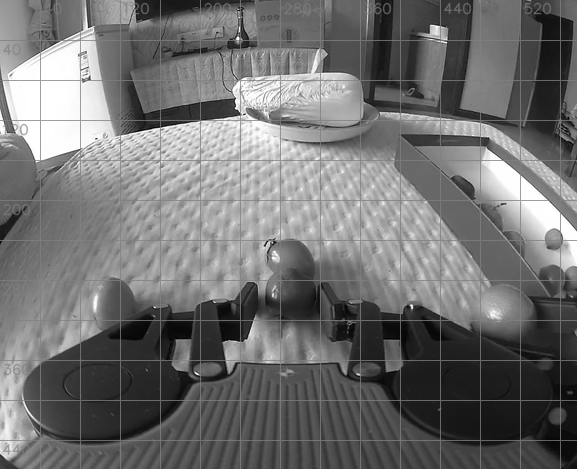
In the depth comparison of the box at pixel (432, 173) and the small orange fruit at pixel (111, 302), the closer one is the small orange fruit.
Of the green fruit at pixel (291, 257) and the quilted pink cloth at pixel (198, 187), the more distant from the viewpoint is the quilted pink cloth.
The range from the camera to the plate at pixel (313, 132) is 12.4 in.
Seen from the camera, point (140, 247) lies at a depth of 8.1 in.
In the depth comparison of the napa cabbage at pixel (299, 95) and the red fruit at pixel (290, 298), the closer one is the red fruit.
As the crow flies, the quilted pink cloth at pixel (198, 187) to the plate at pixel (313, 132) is 6.0 in.
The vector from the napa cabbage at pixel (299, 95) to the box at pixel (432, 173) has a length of 8.3 in.
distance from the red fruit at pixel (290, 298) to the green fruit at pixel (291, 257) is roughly 1.2 in
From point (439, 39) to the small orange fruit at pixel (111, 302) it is 130.5 in.
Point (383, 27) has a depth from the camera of 97.3 in.
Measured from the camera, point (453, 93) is 79.1 in away.
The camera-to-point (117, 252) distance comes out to 7.9 in.
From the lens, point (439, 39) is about 80.2 in away.
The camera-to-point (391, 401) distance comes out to 1.9 in.
